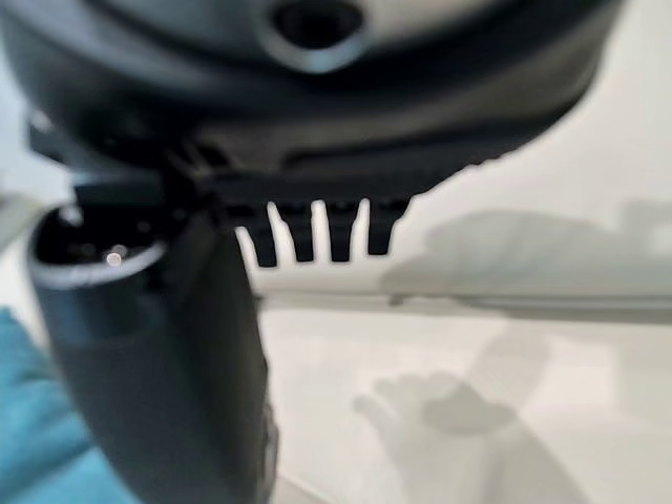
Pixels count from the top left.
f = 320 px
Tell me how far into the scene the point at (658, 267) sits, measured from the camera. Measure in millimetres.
192 millimetres.
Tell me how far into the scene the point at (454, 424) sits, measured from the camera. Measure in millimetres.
238 millimetres.
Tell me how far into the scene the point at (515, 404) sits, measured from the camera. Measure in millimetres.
222 millimetres.
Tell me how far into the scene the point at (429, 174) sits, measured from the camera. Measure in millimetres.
73 millimetres.
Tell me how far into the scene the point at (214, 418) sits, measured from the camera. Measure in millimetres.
94 millimetres.
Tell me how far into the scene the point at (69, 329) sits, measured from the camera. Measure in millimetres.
69 millimetres.
